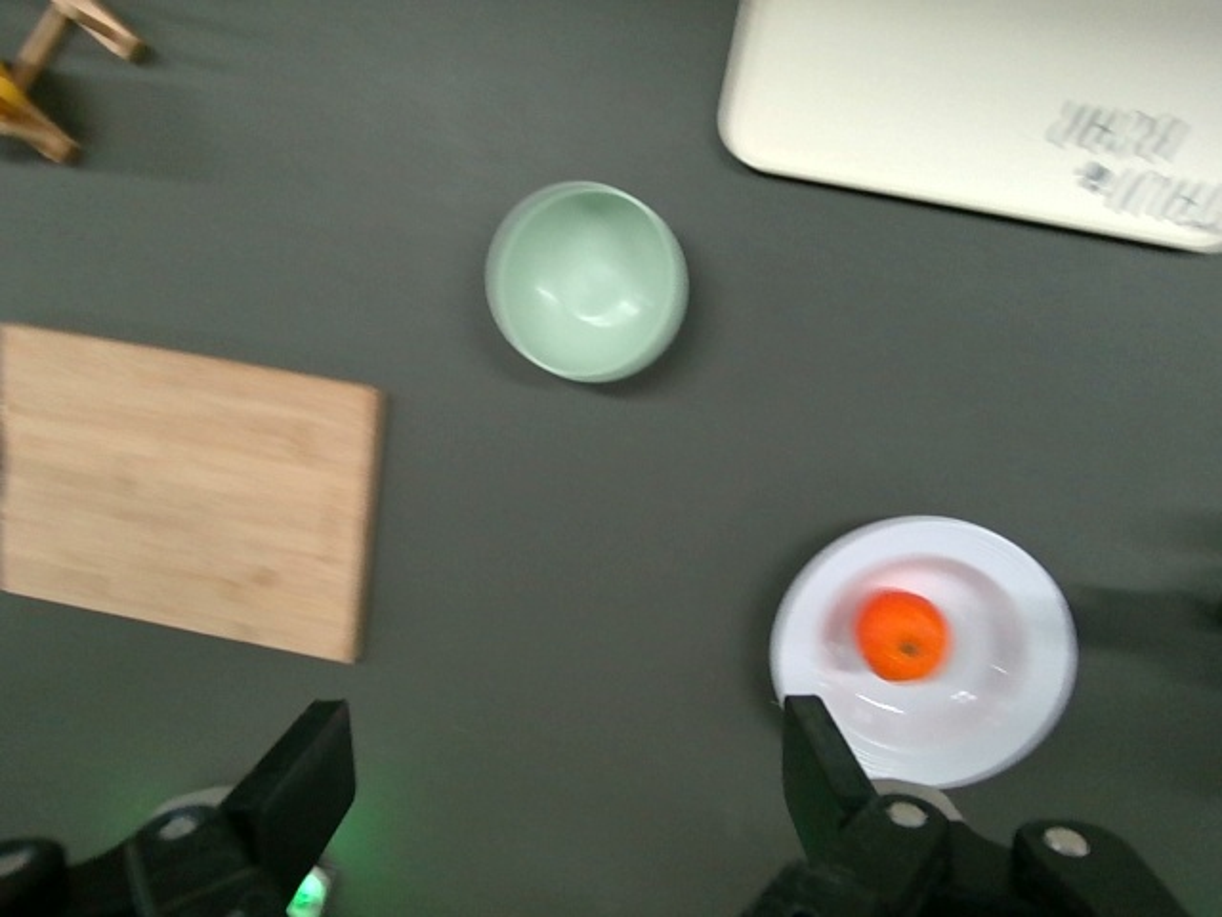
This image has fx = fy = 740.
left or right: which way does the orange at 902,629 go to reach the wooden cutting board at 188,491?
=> left
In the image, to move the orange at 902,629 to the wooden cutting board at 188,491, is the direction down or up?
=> up
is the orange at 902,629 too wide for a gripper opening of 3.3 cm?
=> Yes.
